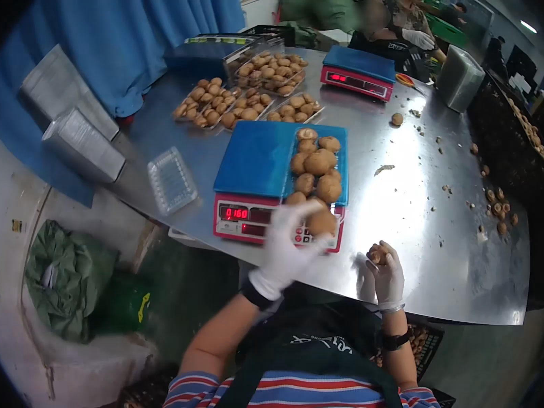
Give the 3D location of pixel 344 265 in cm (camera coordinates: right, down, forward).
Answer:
(17.1, 14.4, 45.7)

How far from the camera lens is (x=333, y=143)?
43.3 cm

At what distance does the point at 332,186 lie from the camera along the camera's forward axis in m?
0.367

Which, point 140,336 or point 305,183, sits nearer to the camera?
point 305,183

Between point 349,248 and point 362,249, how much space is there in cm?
3.6

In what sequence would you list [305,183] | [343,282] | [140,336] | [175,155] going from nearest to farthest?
1. [305,183]
2. [343,282]
3. [175,155]
4. [140,336]

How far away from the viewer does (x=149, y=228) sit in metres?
1.361

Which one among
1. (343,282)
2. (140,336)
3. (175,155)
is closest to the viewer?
(343,282)

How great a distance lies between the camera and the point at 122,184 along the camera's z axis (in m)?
0.636

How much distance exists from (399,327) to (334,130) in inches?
18.63

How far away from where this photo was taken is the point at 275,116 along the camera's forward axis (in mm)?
632

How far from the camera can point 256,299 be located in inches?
11.82

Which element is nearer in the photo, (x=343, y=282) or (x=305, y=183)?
(x=305, y=183)

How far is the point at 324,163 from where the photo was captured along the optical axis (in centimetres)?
39.1

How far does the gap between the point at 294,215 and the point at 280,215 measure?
2.5 cm

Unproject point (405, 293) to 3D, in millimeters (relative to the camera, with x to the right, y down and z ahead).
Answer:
(331, 222, 406)

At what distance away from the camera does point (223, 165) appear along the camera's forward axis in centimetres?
47.5

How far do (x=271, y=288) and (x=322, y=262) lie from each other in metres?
0.202

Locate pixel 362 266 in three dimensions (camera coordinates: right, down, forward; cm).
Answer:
(21.8, 14.9, 45.3)

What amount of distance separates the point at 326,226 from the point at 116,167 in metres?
0.793

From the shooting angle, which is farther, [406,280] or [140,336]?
[140,336]

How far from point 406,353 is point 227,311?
1.200ft

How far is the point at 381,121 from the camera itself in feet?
2.145
